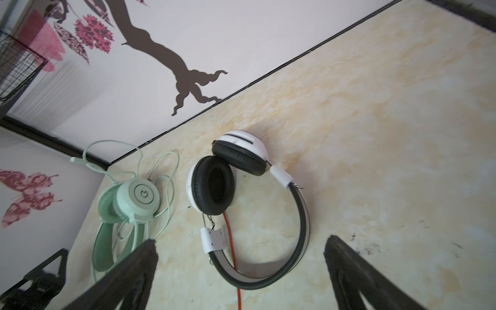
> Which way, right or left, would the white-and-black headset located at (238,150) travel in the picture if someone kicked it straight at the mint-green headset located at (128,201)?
Left.
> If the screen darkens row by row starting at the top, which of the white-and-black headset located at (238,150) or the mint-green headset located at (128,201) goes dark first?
The white-and-black headset.
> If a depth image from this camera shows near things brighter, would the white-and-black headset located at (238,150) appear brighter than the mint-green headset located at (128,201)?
Yes.
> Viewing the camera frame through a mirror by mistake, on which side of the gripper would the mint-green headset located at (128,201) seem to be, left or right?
Right.
